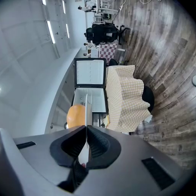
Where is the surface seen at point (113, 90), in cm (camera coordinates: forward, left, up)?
(62.2, -16.3, 7.5)

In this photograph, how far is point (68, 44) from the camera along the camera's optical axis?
3.545 meters

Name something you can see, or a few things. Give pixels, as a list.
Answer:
- plate (87,111)

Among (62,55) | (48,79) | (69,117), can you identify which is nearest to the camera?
(69,117)

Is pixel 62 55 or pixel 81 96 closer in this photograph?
pixel 81 96

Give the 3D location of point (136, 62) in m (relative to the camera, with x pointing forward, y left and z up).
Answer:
(1.073, -0.887, 0.773)

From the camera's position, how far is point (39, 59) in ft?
5.484

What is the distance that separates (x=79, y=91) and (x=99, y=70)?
1.500 ft

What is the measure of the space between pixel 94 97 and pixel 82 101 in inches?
8.70

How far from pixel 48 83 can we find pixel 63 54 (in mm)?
3453

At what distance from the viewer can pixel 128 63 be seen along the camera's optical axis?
1.358 metres

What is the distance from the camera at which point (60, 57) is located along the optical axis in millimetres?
3167

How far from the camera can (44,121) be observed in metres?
1.168

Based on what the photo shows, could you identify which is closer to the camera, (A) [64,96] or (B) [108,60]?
(B) [108,60]

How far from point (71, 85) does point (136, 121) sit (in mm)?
5200

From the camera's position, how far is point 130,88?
459 millimetres

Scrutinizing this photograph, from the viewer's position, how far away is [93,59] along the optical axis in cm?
71.7

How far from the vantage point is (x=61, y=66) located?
2548 millimetres
